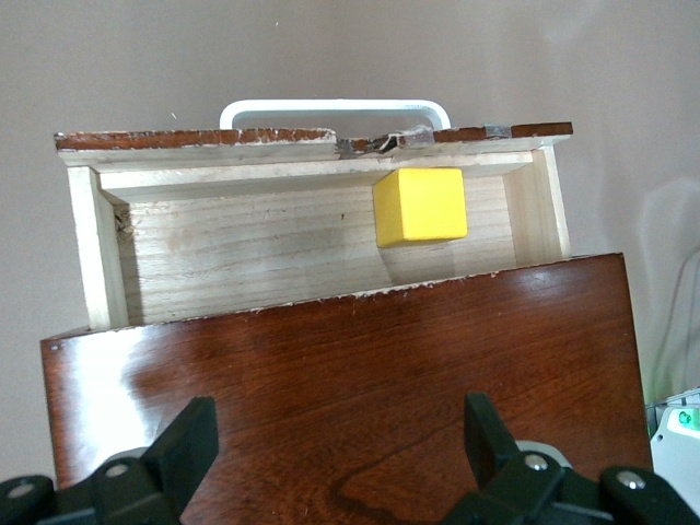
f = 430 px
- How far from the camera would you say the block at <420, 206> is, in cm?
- About 28.5 cm.
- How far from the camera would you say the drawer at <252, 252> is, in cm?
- About 29.5 cm.
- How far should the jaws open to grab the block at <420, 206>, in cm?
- About 6.5 cm.
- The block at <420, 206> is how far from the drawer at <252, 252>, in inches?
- About 4.7 in.
